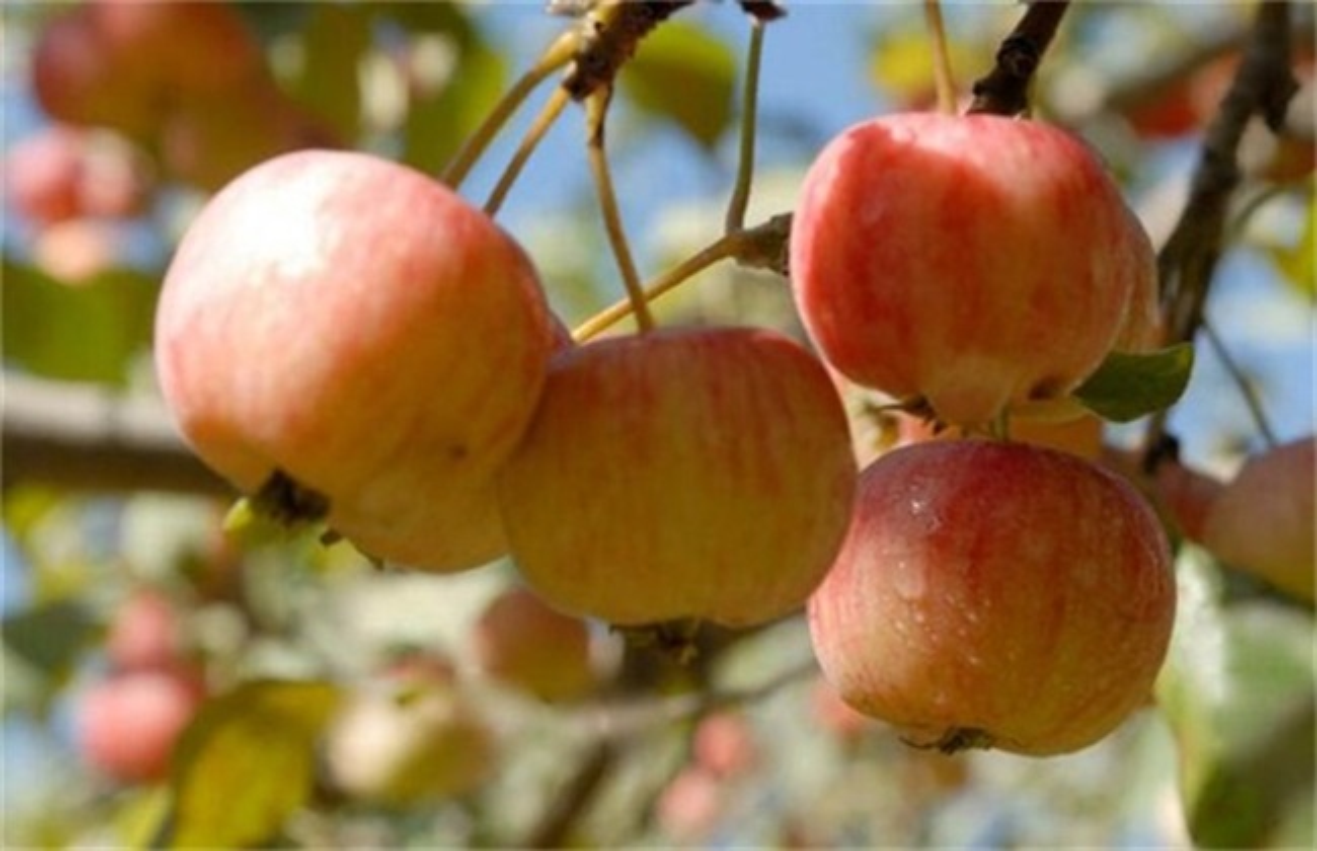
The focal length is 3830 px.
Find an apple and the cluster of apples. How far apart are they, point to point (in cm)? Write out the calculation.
Apple: pixel (357, 349), depth ≈ 44.9 cm
Cluster of apples: pixel (716, 422), depth ≈ 46.6 cm
Difference in the image plane ≈ 4.3 cm
Depth difference = 46.6 − 44.9 = 1.7 cm
Distance = √(difference in the image plane² + depth difference²) = √(4.3² + 1.7²) = 4.6 cm
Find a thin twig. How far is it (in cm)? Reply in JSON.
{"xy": [612, 205], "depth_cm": 49.7}
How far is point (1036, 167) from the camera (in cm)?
46.5
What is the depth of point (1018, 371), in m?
0.466
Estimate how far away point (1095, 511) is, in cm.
49.7
